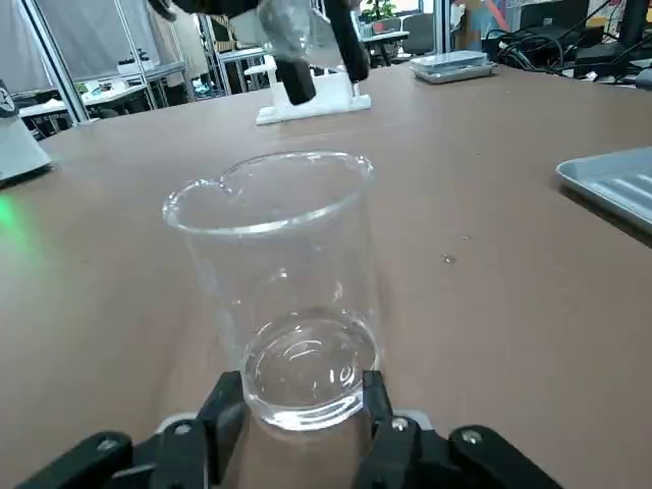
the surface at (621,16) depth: 89 centimeters.
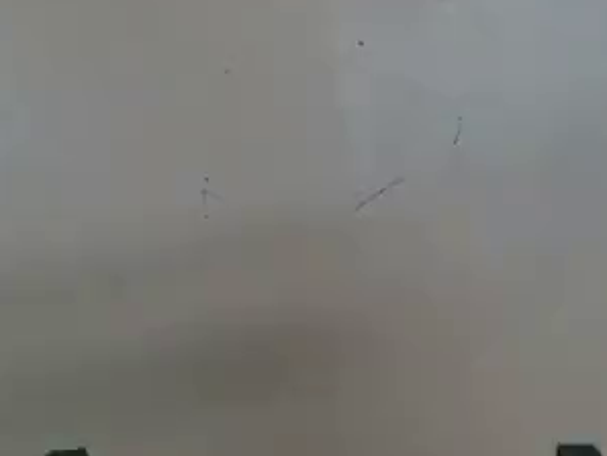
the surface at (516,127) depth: 58 centimeters.
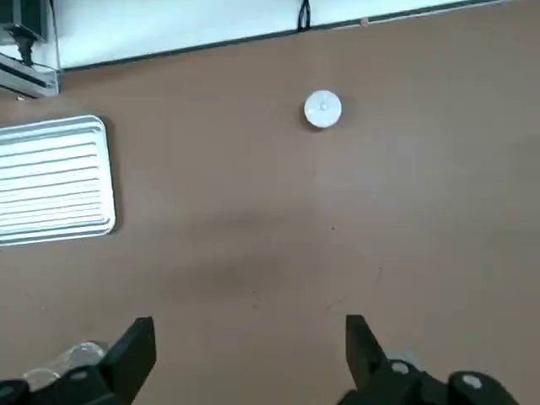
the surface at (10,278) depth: 57 centimeters.
